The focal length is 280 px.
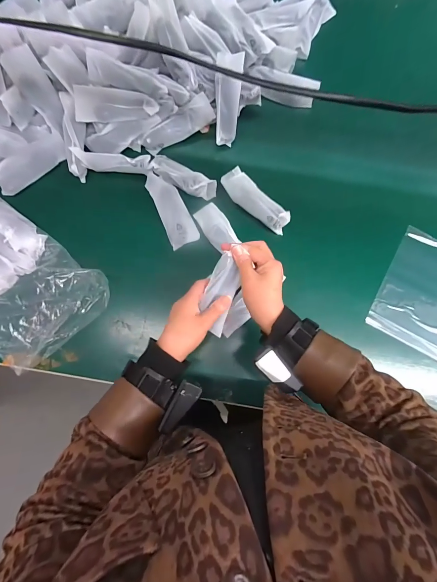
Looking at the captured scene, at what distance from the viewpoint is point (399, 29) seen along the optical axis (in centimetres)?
65.8

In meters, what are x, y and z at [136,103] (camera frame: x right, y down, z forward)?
(-0.148, -0.338, 0.511)

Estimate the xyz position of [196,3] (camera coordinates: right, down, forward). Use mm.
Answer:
(-40, -538, 530)

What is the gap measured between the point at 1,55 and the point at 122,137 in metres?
0.237

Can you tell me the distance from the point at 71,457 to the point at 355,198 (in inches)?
26.18

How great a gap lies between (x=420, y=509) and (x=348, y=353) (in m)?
0.174

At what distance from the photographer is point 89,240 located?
581 mm

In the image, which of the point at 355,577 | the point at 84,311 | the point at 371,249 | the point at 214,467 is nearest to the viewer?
the point at 355,577

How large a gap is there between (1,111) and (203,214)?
410 mm

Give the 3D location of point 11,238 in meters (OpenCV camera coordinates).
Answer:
(-0.368, -0.093, 0.503)

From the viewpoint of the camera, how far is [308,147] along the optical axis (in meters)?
0.620

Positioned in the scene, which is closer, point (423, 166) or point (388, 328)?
point (388, 328)

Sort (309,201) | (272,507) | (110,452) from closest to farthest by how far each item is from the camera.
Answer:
(272,507), (110,452), (309,201)

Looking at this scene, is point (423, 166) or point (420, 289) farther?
point (423, 166)

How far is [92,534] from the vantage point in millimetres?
197

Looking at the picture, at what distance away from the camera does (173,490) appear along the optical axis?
216 mm

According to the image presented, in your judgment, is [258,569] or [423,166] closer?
[258,569]

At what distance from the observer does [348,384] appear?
337 mm

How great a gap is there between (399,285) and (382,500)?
0.453m

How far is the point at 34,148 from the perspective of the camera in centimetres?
54.3

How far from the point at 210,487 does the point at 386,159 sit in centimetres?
69.0

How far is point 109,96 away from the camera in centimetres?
50.3

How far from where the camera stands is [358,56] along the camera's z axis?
0.741 m
